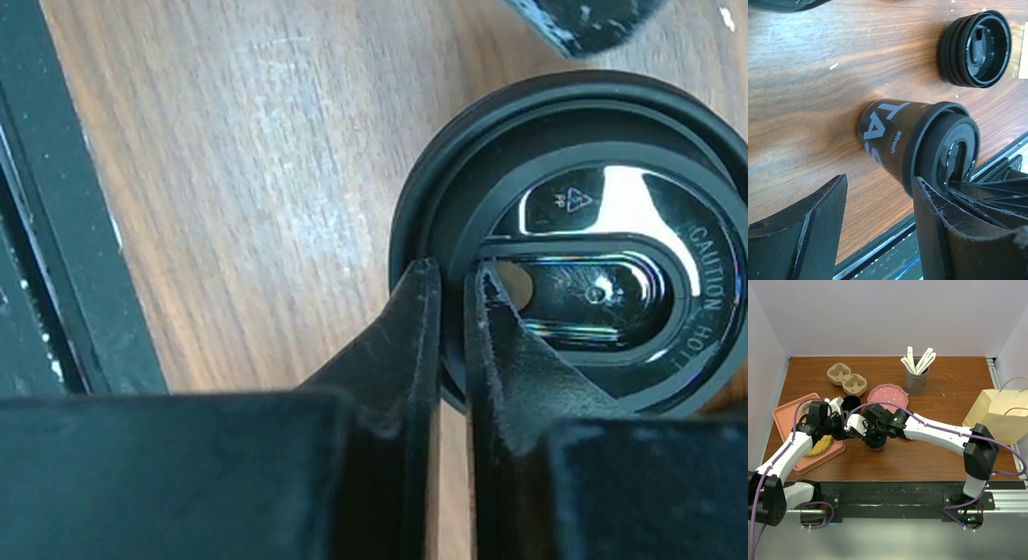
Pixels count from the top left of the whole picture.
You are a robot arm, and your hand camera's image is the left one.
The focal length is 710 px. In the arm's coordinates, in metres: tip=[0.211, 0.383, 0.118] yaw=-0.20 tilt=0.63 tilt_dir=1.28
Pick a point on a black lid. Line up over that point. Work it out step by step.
Black lid: at (586, 258)
Where the gripper would land: (437, 162)
Error right in the picture ~ 0.027 m
Error up in the picture ~ 0.004 m
Picture right, in the arm's axes = (cos(yaw), sin(yaw)) = (cos(-0.20), sin(-0.20)) = (0.980, -0.199)
Picture up, in the arm's axes = (-sin(yaw), cos(yaw)) = (0.199, 0.980)
Move = error right * picture right + error up * picture up = 0.027 * (0.980, -0.199) + 0.004 * (0.199, 0.980) = (0.027, -0.001) m
Target = tip + move = (0.211, 0.383) + (0.027, -0.001) = (0.238, 0.382) m
Length of the move = sqrt(0.027**2 + (-0.001)**2) = 0.027 m
Already lined up (within 0.02 m)? 0.027 >= 0.02, so no
